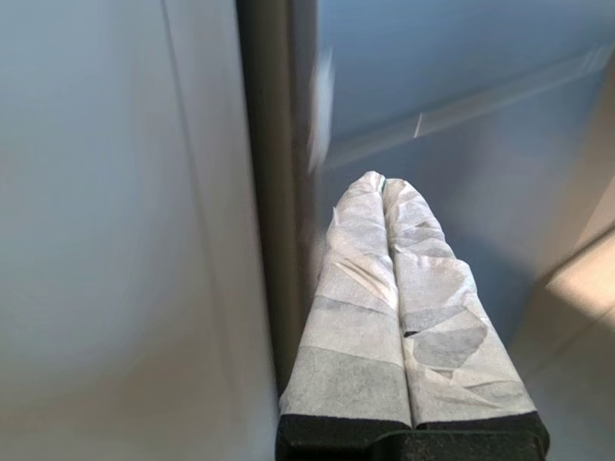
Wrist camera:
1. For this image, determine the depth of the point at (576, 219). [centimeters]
126.3 centimetres
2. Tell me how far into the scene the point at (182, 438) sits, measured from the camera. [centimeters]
73.9 centimetres
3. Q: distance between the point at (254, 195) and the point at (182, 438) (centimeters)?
39.5 centimetres
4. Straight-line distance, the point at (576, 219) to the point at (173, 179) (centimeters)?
113.2 centimetres
